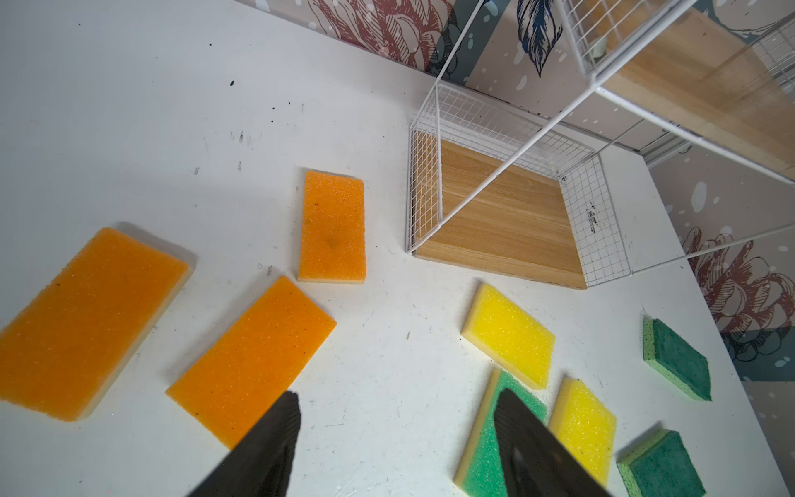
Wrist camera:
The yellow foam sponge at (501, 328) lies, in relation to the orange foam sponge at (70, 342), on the right side of it in the image.
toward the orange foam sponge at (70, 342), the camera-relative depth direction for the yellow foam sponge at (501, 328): closer
